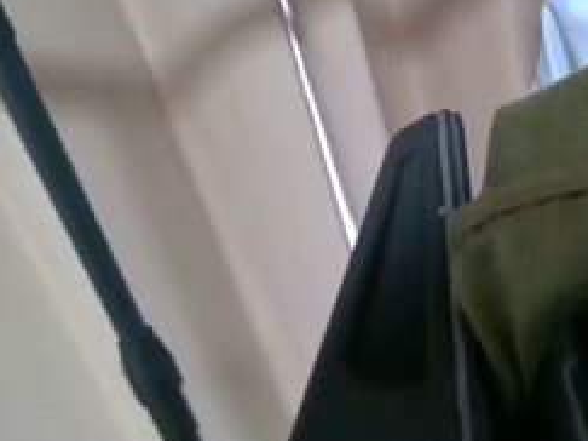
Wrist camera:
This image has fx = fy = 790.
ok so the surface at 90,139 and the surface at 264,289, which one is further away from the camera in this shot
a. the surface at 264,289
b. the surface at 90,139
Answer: a
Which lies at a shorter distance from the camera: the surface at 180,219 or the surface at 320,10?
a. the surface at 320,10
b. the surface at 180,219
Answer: a
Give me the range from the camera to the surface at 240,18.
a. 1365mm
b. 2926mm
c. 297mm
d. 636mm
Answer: d
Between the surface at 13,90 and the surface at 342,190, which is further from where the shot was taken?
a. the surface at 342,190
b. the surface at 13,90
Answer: a
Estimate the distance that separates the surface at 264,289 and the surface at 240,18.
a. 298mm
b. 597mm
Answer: a
